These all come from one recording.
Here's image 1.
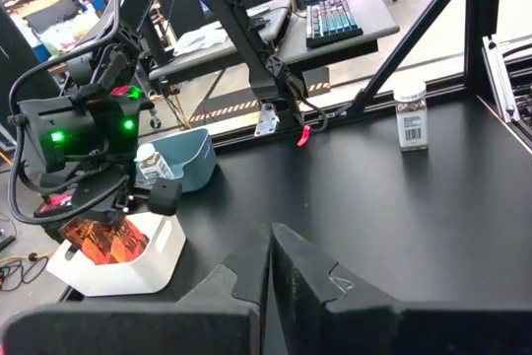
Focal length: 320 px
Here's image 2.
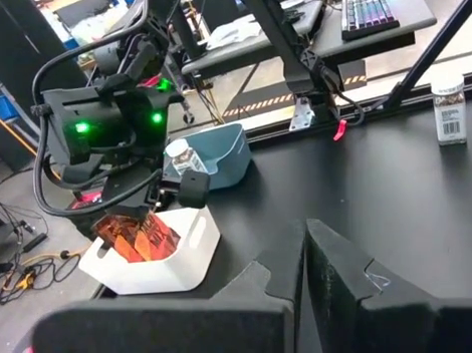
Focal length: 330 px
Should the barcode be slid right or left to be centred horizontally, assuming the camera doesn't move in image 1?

left

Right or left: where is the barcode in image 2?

right

